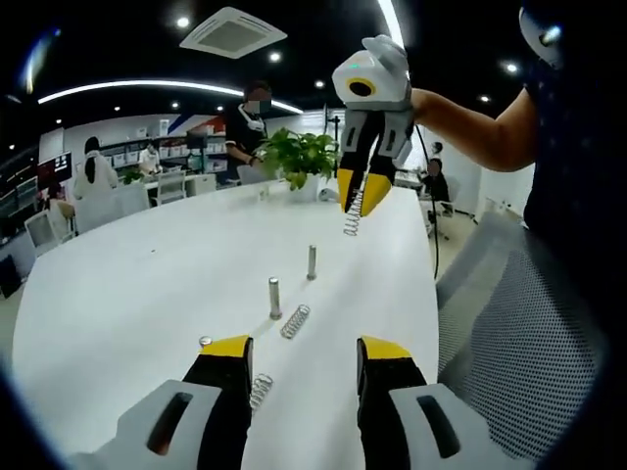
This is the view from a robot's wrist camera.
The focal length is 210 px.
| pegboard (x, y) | No pegboard in view. |
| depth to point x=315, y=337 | 8.8 in. |
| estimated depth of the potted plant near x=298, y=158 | 30.7 in. |
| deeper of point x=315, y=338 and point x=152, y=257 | Point x=152, y=257. |
